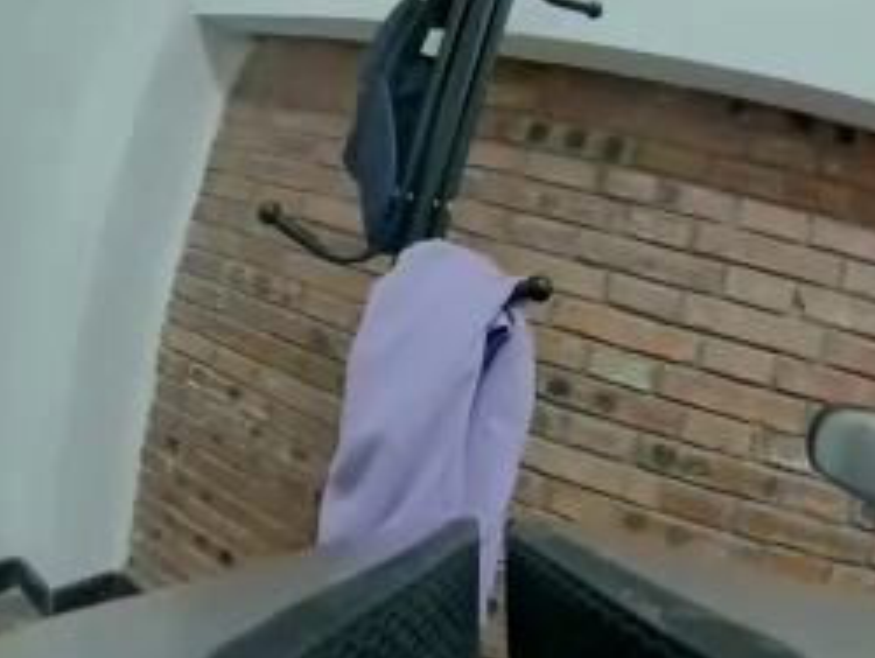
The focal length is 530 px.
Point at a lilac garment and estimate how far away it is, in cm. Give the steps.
Location: (442, 365)
Endpoints: (343, 402), (524, 441)
Size in pixels = √((524 − 343)² + (441 − 402)²) = 185 px
True size ≈ 14.7 cm
Distance = focal length × true size / size in pixels = 530 × 14.7 / 185 = 42.1 cm
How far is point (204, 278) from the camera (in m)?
1.06
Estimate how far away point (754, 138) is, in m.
0.78
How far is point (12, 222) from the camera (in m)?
0.80
